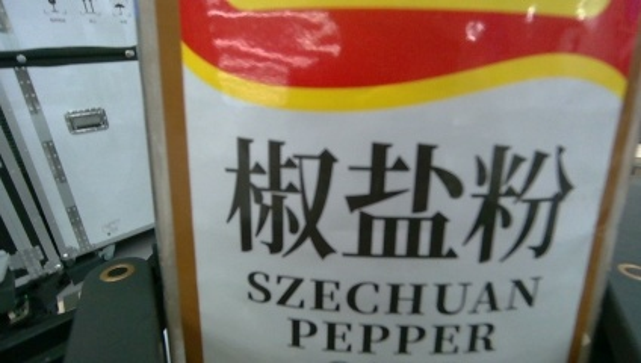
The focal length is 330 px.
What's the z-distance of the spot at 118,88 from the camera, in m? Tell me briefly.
Estimated at 1.59 m.
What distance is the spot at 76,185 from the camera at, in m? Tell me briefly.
Around 1.56 m.
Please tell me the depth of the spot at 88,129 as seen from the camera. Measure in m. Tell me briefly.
Around 1.55 m.
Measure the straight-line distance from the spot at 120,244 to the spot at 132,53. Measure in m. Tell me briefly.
~1.18 m
